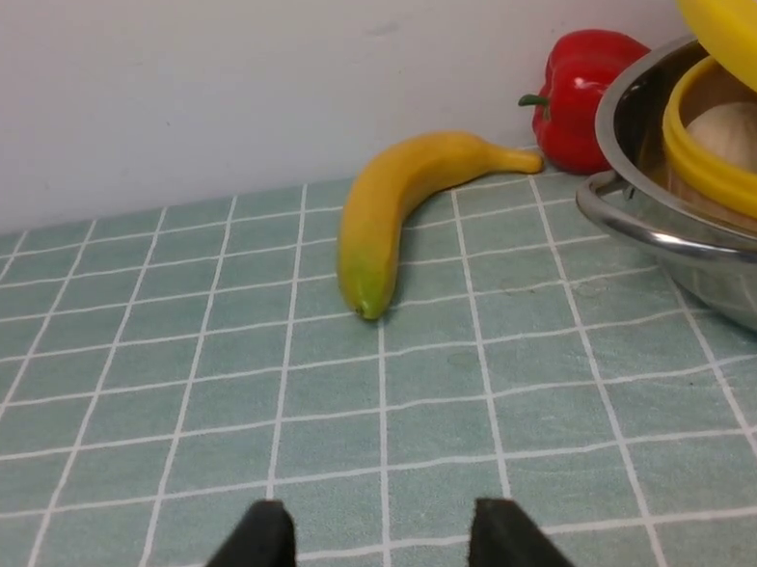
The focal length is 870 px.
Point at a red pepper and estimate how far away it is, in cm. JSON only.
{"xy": [584, 82], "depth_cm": 47.5}
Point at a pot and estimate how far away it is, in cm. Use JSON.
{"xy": [753, 299], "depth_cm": 34.2}
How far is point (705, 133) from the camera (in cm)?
38.5
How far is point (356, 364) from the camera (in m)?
0.401
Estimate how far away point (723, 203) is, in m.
0.352
